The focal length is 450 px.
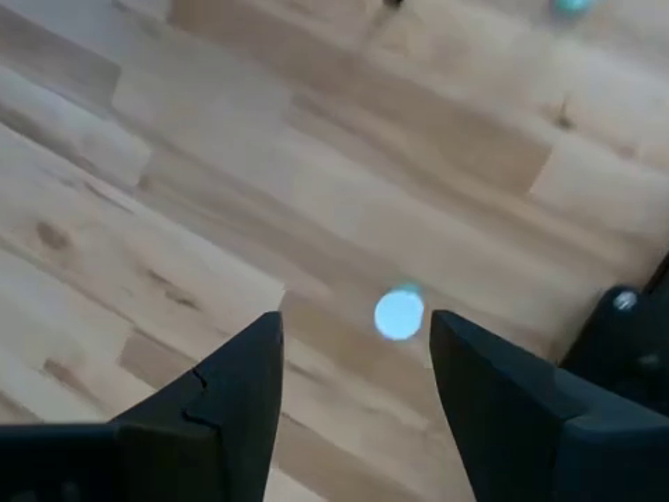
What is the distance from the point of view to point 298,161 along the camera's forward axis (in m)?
0.323

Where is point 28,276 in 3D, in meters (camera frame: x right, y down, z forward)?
(-0.265, 0.022, 0.381)

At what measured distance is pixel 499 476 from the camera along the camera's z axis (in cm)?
7.5

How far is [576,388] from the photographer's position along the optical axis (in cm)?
6.8

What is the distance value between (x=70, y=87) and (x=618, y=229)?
16.26 inches

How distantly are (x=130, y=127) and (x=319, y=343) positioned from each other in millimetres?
222

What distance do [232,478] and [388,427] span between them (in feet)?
0.932

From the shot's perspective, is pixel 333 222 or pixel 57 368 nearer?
pixel 333 222

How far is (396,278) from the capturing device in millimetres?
316

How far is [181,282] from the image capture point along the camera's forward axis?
35.1 cm

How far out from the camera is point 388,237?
1.032 feet

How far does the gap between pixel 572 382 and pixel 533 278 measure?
0.806ft

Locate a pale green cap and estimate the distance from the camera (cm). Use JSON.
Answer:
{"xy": [397, 314], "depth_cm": 25.4}

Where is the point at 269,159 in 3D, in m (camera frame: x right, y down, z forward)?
(-0.047, -0.066, 0.327)

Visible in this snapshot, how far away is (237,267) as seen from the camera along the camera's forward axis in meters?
0.340

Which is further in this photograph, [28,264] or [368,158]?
[28,264]

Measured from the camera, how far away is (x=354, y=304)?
0.324 metres

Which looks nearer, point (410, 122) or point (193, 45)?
point (410, 122)
